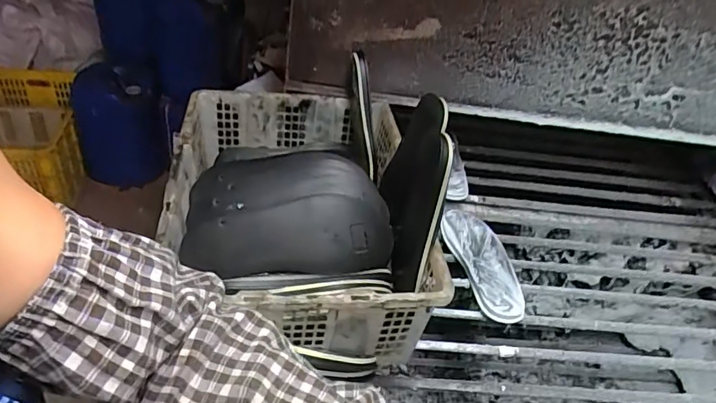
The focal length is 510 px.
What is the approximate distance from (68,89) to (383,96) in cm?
165.3

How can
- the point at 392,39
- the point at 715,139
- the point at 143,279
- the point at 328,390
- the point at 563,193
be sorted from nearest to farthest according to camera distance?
1. the point at 143,279
2. the point at 328,390
3. the point at 392,39
4. the point at 715,139
5. the point at 563,193

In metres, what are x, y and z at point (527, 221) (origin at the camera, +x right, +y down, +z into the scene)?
(0.364, 0.042, 1.099)

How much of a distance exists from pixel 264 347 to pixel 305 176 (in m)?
0.412

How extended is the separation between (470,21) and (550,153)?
53.9 cm

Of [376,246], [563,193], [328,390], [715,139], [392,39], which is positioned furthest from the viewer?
[563,193]

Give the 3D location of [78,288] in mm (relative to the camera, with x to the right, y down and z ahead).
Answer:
(-146, 45, 267)

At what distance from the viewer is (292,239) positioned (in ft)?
2.215

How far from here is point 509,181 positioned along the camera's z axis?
1.198 metres

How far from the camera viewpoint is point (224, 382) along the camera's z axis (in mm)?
329

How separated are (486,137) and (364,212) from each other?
688 millimetres

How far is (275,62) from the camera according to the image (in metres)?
1.384

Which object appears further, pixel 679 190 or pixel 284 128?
pixel 679 190

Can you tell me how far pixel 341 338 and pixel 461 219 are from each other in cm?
42.5

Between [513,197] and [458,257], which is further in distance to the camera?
[513,197]

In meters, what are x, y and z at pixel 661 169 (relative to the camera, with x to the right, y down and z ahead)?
(0.765, -0.081, 1.290)

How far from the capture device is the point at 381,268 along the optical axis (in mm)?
704

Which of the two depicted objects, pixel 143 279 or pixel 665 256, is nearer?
pixel 143 279

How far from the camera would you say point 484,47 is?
2.981ft

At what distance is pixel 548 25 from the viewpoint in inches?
34.89

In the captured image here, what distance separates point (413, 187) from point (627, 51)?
1.659 feet

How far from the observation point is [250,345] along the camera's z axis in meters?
0.352

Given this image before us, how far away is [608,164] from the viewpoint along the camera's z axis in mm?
1312
